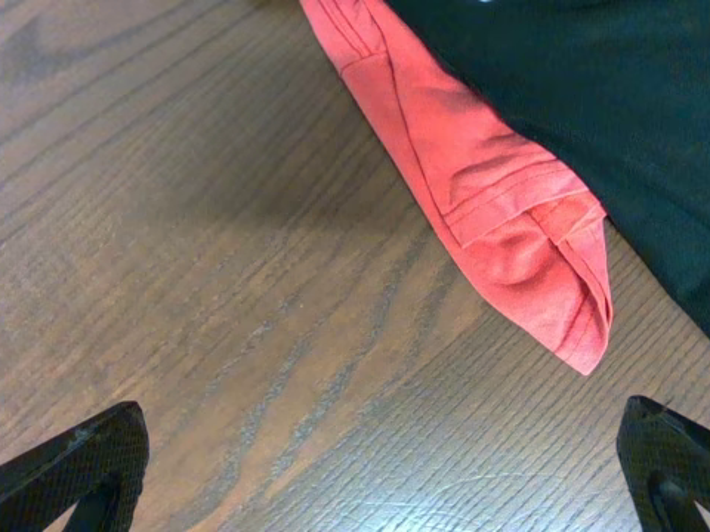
farther item, the surface at (x=614, y=509) vs the surface at (x=178, y=219): surface at (x=178, y=219)
the surface at (x=549, y=243) depth from viewpoint (inches): 9
camera-to-surface at (x=616, y=139) distance (inches): 8
sensor-to-surface at (x=306, y=175) distance (inches): 10
range to the surface at (x=577, y=475) (inches): 8
the surface at (x=614, y=509) to the surface at (x=178, y=219) straight line (inches): 10
